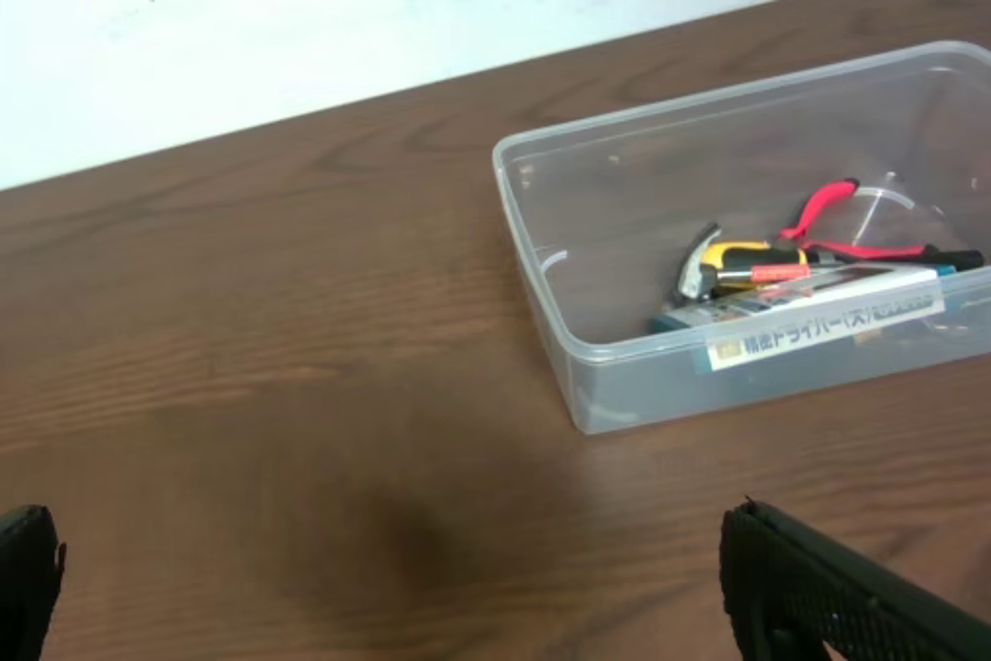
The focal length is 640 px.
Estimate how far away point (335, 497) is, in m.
0.378
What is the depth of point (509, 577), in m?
0.330
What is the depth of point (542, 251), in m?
0.475
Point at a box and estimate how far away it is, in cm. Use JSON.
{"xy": [905, 120], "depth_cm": 42.8}
